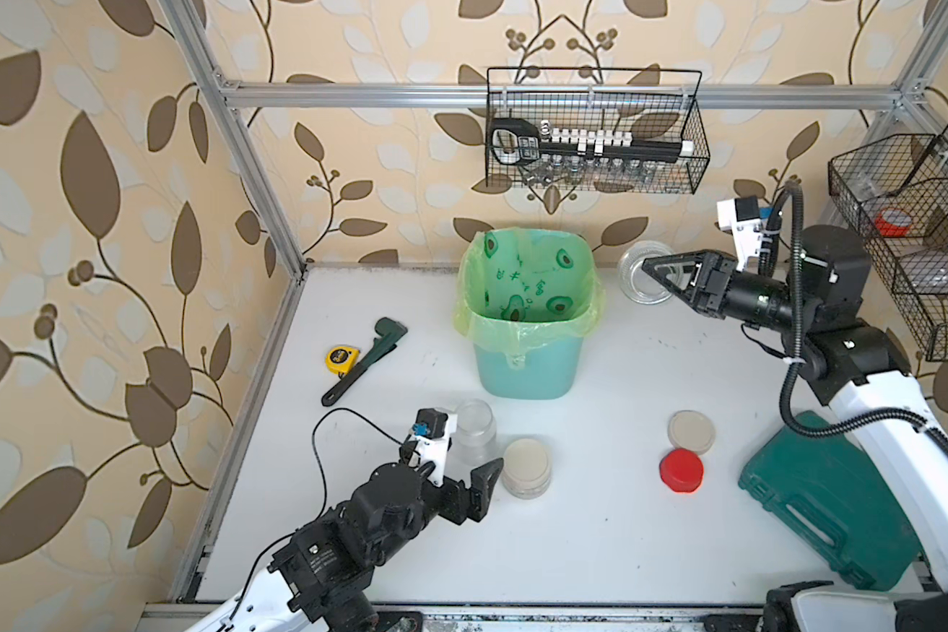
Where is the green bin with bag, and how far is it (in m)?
(528, 298), 1.043 m
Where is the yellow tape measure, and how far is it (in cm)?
(340, 359), 103.5 cm
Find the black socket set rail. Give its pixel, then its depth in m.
(514, 141), 0.854 m
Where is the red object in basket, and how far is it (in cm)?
(894, 222), 81.7 cm
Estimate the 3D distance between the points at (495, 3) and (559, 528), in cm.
83.7
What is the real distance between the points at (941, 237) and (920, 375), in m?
0.245
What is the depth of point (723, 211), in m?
0.627
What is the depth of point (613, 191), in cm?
113.7
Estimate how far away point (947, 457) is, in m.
0.448
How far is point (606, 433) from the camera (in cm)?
96.1
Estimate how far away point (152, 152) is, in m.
0.793
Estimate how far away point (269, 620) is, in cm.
50.8
